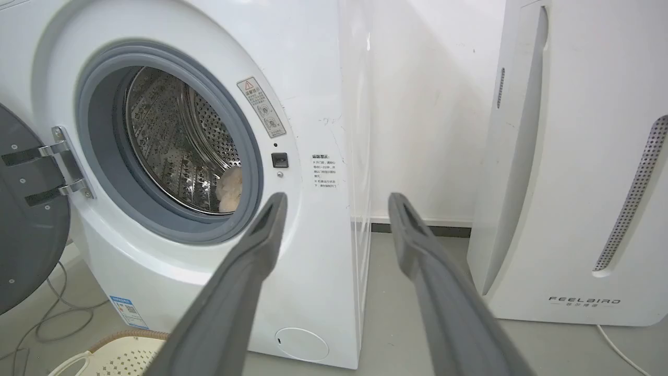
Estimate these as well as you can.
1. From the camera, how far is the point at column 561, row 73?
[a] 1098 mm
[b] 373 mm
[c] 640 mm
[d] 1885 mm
b
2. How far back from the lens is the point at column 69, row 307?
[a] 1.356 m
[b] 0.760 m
b
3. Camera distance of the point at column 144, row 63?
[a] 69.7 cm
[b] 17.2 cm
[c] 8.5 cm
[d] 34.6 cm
d
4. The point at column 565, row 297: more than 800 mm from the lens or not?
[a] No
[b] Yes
a
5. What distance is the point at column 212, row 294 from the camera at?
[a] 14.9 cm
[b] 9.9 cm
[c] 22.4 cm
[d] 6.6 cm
d
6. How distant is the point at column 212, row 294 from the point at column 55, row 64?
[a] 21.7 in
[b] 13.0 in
a
